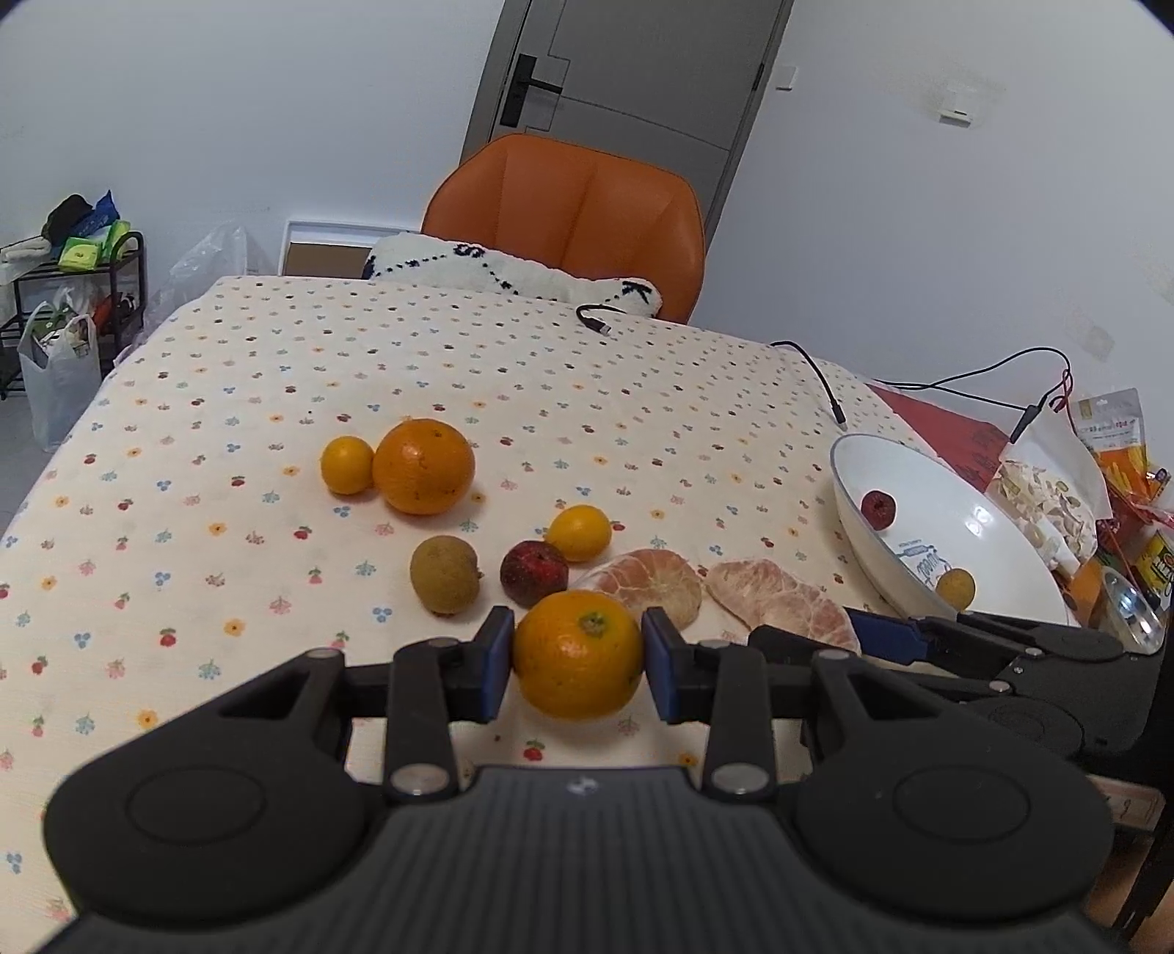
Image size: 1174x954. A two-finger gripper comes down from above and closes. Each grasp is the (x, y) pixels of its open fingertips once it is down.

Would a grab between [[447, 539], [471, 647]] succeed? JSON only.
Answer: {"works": true}

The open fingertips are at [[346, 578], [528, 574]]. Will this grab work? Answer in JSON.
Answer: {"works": false, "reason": "blocked"}

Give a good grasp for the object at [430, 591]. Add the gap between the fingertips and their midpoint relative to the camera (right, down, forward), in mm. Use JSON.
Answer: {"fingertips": [[401, 629], [478, 550]], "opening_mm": 51, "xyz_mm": [-51, 36, 196]}

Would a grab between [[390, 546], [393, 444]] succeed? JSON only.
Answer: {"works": true}

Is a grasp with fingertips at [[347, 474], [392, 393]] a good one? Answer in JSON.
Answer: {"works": false, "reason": "finger_hits_object"}

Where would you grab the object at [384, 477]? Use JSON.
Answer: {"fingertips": [[307, 465], [485, 488]]}

